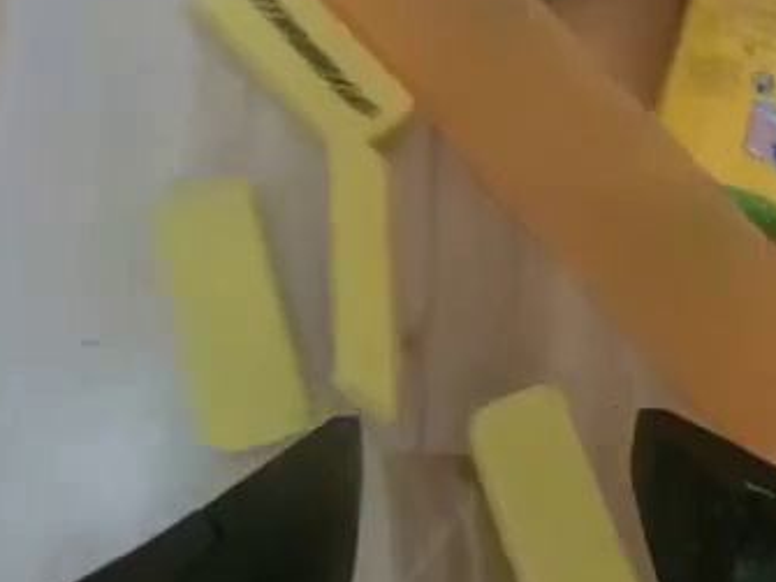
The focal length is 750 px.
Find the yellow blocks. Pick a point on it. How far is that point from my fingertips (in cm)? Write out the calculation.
Where the fingertips would meet: pixel (507, 445), depth ≈ 11.0 cm
Yellow blocks: pixel (554, 532), depth ≈ 15.1 cm
Forward = object depth - fingertip depth = 15.1 - 11.0 = 4.1 cm
Right of the fingertips ≈ 1.3 cm
Down from the fingertips ≈ 2.5 cm
Distance = √(forward² + right² + down²) = √(4.1² + 1.3² + 2.5²) = 5.0 cm
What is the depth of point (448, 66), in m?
0.178
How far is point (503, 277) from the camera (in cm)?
17.2
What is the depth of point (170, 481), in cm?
15.1
